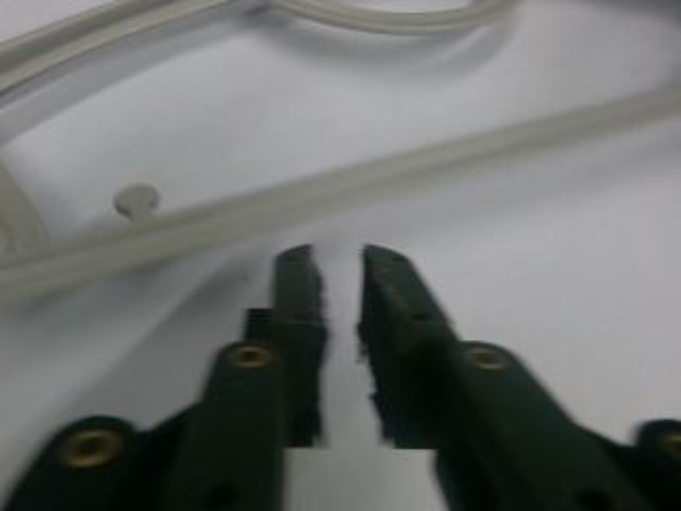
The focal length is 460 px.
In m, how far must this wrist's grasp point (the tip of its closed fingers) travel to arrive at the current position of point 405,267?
0.02

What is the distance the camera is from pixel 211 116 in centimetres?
14.4

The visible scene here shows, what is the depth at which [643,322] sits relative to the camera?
0.15m

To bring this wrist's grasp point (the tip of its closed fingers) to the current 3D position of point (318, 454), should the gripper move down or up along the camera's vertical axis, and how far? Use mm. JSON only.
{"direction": "down", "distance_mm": 42}

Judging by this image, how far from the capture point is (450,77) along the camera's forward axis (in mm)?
178

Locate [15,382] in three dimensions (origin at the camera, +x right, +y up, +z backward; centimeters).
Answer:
(-7.6, -3.0, -10.2)

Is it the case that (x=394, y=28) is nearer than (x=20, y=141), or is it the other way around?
(x=20, y=141)

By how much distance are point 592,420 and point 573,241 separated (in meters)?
0.06

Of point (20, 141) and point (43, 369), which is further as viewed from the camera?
point (20, 141)

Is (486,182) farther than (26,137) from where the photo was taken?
Yes

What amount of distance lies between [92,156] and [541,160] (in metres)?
0.15

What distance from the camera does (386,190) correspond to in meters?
0.15

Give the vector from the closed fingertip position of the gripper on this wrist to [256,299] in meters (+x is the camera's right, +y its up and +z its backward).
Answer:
(-0.022, -0.004, -0.011)

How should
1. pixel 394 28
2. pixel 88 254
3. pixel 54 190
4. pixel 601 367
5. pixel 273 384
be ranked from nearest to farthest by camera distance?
pixel 273 384 < pixel 88 254 < pixel 54 190 < pixel 601 367 < pixel 394 28

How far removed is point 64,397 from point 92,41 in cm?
11.2

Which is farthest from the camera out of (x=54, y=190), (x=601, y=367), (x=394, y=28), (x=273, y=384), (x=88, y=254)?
(x=394, y=28)

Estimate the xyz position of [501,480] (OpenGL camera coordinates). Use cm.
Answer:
(1.8, -2.5, -5.4)

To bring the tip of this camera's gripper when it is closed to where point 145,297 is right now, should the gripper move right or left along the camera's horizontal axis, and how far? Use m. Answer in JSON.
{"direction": "left", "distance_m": 0.050}

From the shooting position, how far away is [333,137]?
0.15 meters

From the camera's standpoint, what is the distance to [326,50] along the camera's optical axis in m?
0.17

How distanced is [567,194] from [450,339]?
116mm

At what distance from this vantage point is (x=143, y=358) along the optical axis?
0.365 feet

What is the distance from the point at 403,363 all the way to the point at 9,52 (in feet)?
0.48

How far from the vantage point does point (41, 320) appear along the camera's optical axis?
0.11 metres

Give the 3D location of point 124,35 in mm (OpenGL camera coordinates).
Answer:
(-72, 74, -147)

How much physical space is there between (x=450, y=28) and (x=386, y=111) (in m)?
0.05

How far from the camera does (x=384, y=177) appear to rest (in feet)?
0.48
